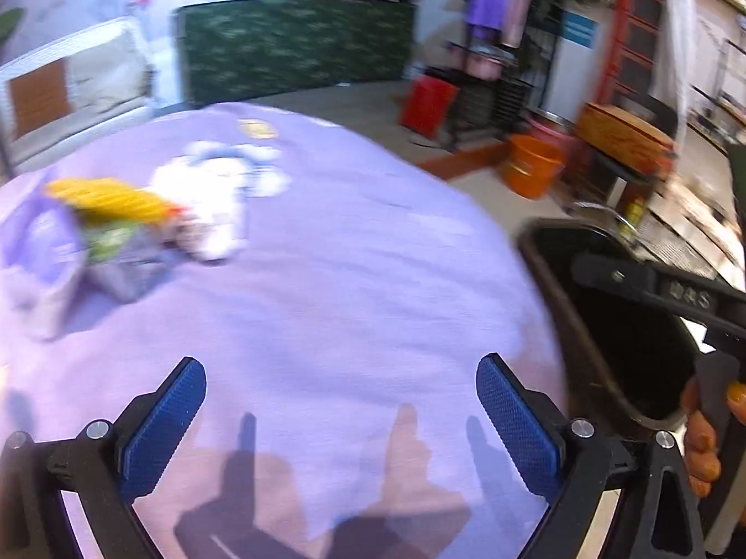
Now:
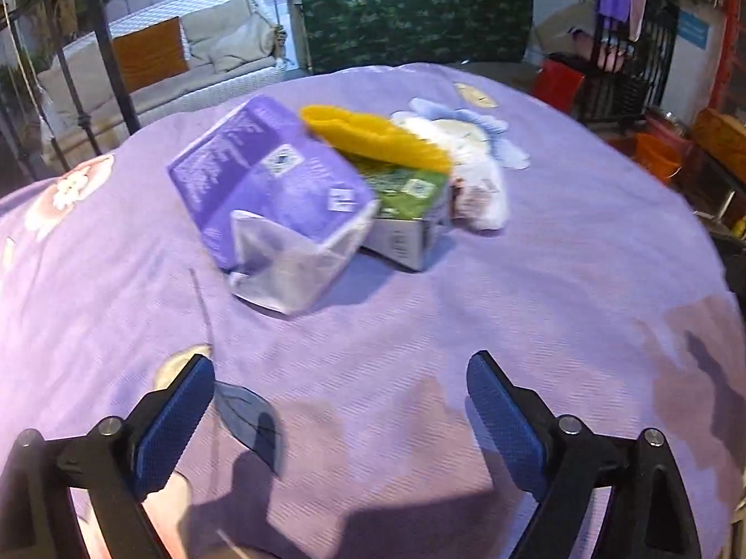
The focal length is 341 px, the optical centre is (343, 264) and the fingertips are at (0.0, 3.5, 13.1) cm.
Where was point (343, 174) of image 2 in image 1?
[72, 232]
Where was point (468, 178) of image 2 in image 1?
[201, 215]
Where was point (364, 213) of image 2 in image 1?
[80, 261]
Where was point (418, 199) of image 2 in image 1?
[115, 245]
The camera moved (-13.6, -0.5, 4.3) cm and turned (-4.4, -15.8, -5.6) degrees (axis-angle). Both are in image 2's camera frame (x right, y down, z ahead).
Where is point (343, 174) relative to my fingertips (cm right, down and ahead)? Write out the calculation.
In image 1: (72, 232)
Lens distortion: too large to triangulate
Depth ≈ 18.2 cm
Right of the camera = (x - centre x) * depth / focal length = (343 - 343) * 18.2 / 341 = 0.0 cm
Down from the camera = (y - centre y) * depth / focal length = (174 - 264) * 18.2 / 341 = -4.8 cm
From the fingertips = (right, down, depth) - fingertips = (0.0, -4.8, 18.2) - (0.0, 3.5, 13.1) = (0.0, -8.3, 5.1) cm
Would the fingertips close on that exact spot? no
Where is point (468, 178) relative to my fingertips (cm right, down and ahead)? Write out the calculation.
In image 1: (201, 215)
Lens distortion: too large to triangulate
Depth ≈ 24.6 cm
Right of the camera ≈ 9.7 cm
Down from the camera ≈ -6.6 cm
From the fingertips = (right, down, depth) - fingertips = (9.7, -6.6, 24.6) - (0.0, 3.5, 13.1) = (9.7, -10.1, 11.5) cm
Would the fingertips close on that exact spot? no
